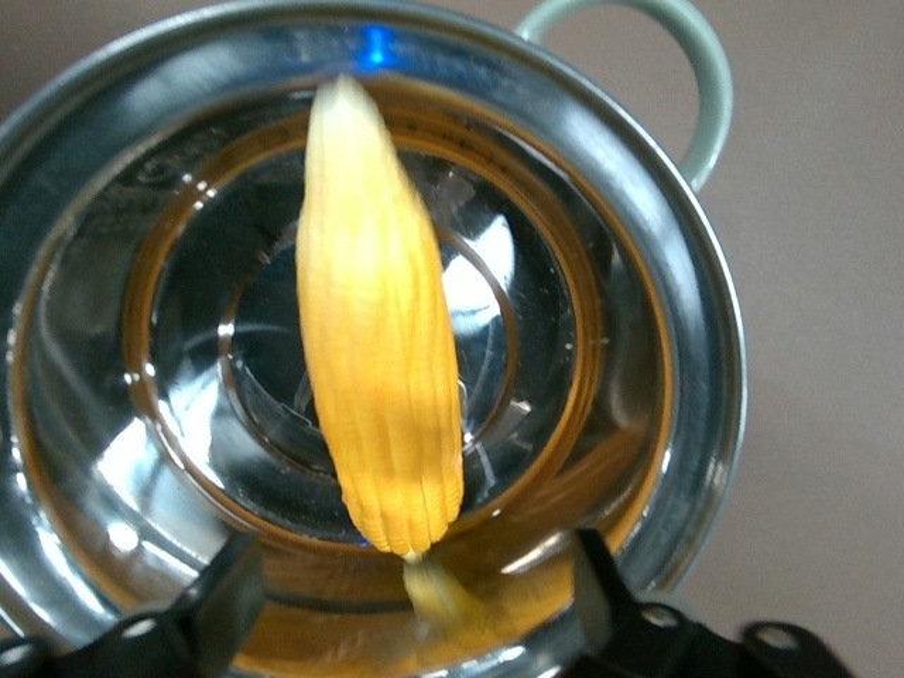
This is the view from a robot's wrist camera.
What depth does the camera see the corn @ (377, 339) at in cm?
Roughly 17 cm.
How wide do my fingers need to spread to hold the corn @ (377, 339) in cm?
I'd say 5 cm.
